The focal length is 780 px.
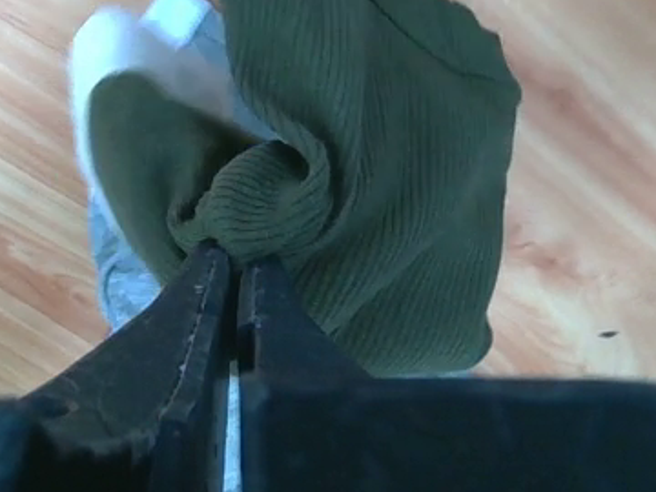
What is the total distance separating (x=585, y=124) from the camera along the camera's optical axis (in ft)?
1.058

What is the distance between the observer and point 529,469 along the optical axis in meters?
0.034

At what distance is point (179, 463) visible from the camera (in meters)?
0.068

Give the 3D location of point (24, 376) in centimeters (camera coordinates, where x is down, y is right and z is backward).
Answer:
(5.5, -13.0, -33.2)

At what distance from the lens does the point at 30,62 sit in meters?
0.284

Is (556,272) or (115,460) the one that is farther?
(556,272)

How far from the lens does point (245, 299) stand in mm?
117

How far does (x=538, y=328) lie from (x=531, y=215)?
53mm

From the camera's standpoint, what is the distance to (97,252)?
1.012 feet

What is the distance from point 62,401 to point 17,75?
0.792ft

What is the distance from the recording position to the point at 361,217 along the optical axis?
159 millimetres

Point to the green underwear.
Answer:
(361,146)

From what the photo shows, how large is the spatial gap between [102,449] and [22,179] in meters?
0.281

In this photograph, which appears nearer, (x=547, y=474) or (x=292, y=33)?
(x=547, y=474)

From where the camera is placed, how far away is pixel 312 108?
0.484ft

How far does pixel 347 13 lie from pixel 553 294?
22.9cm

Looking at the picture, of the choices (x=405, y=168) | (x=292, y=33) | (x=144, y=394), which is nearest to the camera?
(x=144, y=394)

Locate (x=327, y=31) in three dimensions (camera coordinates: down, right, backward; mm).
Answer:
(-41, 0, -148)
